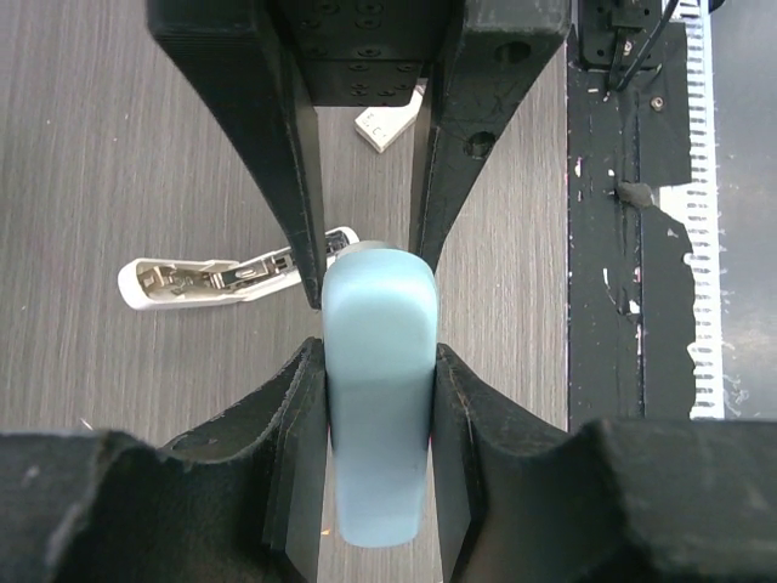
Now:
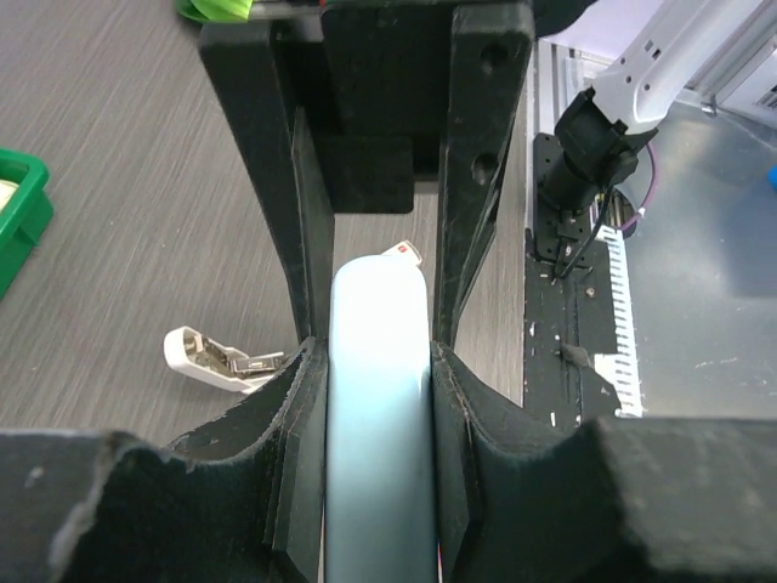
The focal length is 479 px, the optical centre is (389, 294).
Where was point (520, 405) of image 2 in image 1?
[565, 265]
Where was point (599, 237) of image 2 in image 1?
[673, 17]
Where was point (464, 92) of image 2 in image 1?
moved
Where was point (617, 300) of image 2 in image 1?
[694, 108]
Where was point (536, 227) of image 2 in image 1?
[581, 21]
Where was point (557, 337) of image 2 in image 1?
[611, 172]
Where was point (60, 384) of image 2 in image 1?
[54, 320]
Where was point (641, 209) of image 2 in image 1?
out of view
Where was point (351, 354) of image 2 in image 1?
moved
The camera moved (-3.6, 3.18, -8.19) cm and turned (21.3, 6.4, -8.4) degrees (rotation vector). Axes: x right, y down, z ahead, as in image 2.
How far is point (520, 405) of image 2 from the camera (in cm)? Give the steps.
In image 1: (565, 265)
Lens distortion: small
Corrected for the turn = (565, 265) rotated by (-21.3, -6.4, 8.4) degrees = (503, 469)
Shift in y = 469 - 405 = 64 px
Pixels from centre = 469 - 294 = 175 px
Depth = (focal length * move down - pixels from centre * move ahead) / shift = (479 * 3.18 - 175 * (-8.19)) / 64 = (1523.22 - (-1433.25)) / 64 = 2956.47 / 64 = 46.2 cm
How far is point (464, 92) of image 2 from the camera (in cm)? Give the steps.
In image 1: it moved, so can't triangulate
Estimated depth ≈ 13.7 cm
